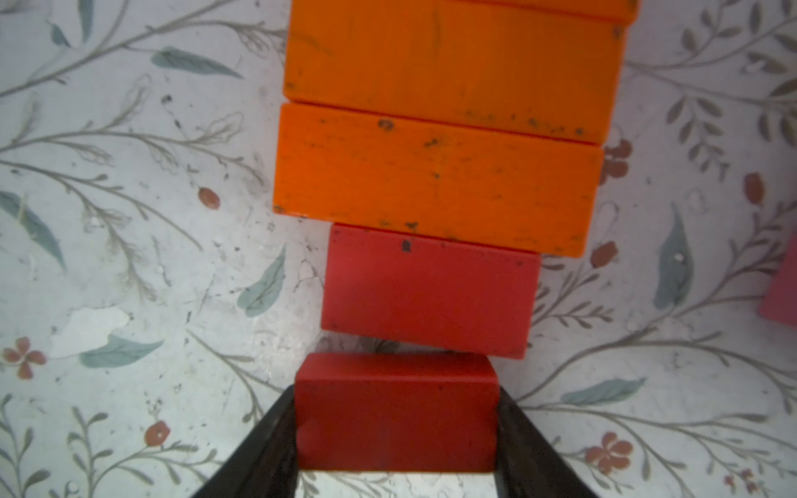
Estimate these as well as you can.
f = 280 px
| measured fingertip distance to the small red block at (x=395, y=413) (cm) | 1.4 |
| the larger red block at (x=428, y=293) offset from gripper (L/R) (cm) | right 0.9 |
